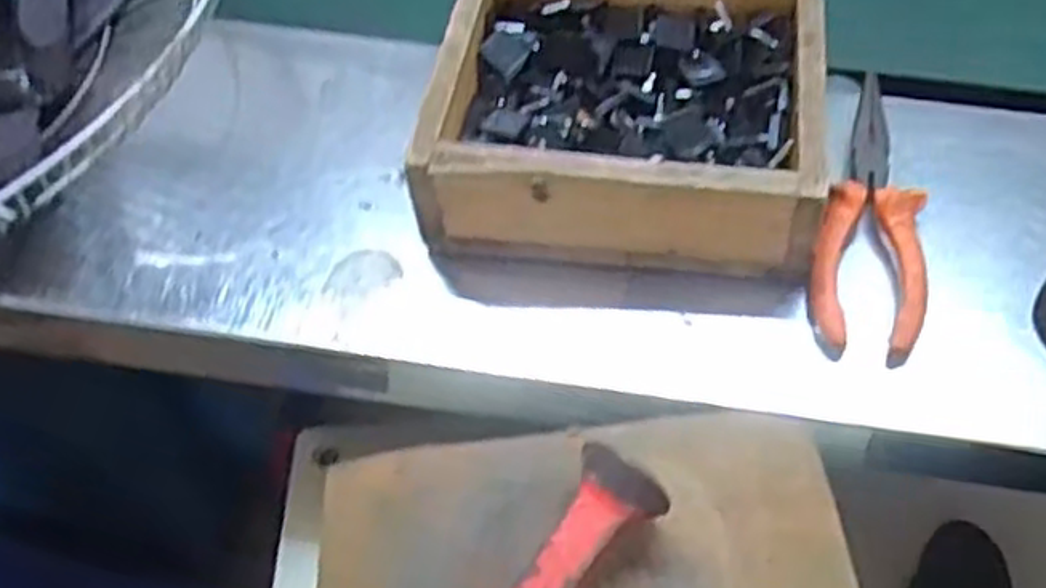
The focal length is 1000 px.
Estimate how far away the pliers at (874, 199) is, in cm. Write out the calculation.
Edge pixels: (873, 72), (834, 360)
Physical span parallel to the image plane ≈ 13.8 cm
Span in pixels = sqrt((873 - 834)^2 + (360 - 72)^2) = 291 px
Depth = focal length * physical span / span in pixels = 1000 * 13.8 / 291 = 47.4 cm
